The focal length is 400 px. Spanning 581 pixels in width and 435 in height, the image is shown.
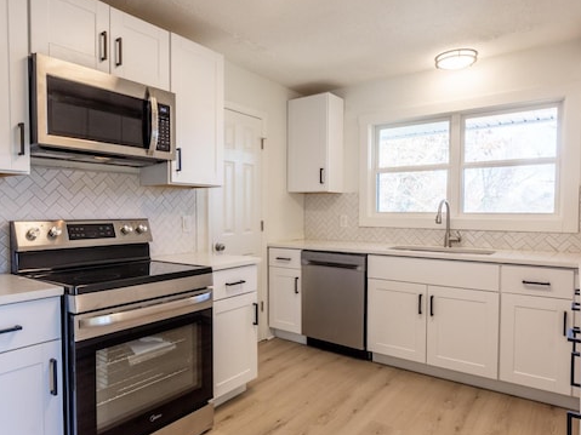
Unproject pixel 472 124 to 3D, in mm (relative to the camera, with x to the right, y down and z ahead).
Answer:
(1497, -768, 3362)

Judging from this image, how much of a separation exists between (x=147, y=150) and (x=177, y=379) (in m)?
1.19

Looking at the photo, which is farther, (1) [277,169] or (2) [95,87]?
(1) [277,169]

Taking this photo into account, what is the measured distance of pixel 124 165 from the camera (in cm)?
239

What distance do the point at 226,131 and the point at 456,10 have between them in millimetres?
1782

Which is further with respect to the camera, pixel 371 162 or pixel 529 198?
pixel 371 162

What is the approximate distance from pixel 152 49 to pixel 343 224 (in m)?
2.38

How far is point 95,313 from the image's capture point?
160 cm

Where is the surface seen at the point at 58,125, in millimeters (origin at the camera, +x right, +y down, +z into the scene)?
(-1032, -410, 1762)

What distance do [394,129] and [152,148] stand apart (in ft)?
7.92

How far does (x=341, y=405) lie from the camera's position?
2459 millimetres

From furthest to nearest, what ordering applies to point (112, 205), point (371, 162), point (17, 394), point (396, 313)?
point (371, 162), point (396, 313), point (112, 205), point (17, 394)

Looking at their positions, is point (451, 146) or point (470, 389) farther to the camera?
point (451, 146)

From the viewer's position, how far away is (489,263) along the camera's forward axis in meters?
2.64

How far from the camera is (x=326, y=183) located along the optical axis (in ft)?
12.2

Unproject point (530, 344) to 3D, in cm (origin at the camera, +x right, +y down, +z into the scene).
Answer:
(149, 79, 252)

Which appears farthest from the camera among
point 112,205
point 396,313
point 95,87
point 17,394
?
point 396,313

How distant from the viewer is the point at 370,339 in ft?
10.3

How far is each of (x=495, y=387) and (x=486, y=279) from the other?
74 centimetres

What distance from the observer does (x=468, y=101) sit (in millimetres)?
3243

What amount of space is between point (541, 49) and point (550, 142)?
673 mm

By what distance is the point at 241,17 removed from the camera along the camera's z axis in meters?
2.48

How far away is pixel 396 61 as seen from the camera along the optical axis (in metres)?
3.24
